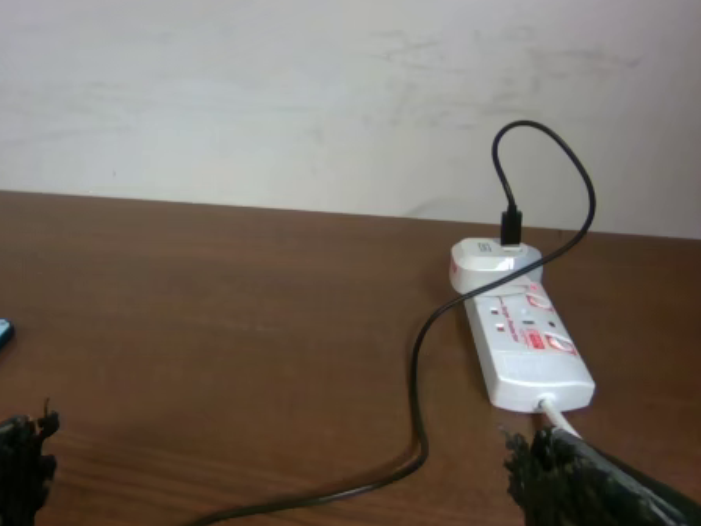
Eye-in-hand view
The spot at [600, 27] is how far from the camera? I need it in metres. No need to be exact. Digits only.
0.53
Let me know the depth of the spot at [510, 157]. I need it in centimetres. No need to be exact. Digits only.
60
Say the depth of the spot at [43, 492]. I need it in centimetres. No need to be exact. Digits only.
9
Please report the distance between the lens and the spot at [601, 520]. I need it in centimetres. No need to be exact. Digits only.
8
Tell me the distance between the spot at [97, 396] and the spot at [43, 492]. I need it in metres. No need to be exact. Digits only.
0.28
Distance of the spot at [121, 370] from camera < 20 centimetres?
no
